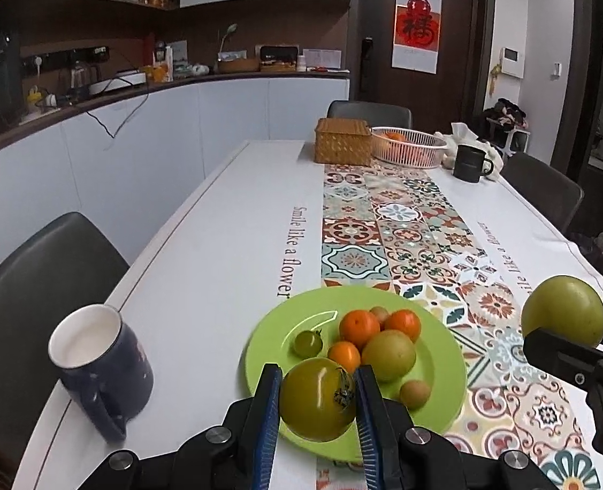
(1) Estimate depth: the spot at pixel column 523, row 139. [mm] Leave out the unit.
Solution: 1734
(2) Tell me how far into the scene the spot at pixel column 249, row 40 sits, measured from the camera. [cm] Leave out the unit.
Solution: 183.4
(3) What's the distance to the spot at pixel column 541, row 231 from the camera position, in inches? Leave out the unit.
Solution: 24.1
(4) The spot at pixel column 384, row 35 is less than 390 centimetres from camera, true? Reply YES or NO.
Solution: YES.
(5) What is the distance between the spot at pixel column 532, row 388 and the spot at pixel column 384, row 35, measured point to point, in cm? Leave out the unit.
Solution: 233.9
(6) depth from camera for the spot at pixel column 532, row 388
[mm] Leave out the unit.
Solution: 269
